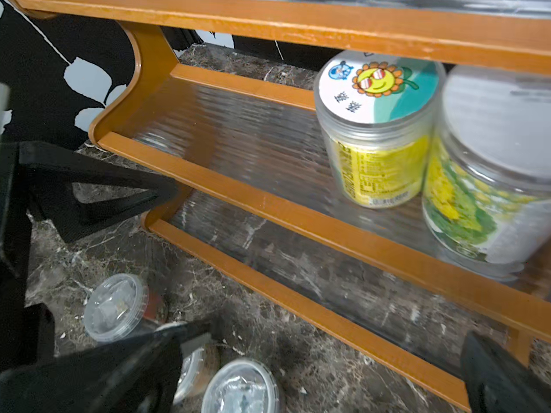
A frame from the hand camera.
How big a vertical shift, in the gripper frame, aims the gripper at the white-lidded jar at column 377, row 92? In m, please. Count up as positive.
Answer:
0.052
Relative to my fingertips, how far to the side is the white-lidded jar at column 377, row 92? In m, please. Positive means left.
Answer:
-0.036
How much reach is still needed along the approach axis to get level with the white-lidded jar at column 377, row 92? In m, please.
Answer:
0.122
